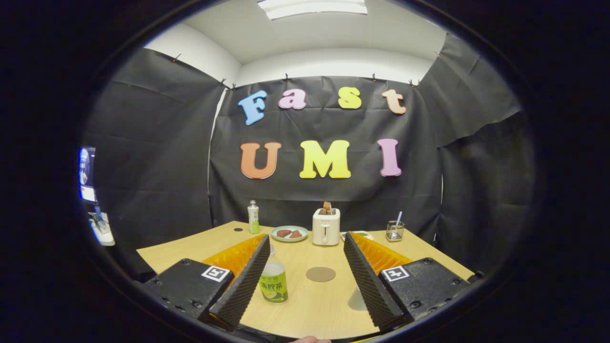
The picture puts the straw at (399, 217) at a depth of 65.1 centimeters.
The round brown coaster at (320, 274) and the green label at (273, 282) differ in depth, and the closer of them is the green label.
As far as I can tell, point (259, 190) is 97.3 centimeters from the camera.
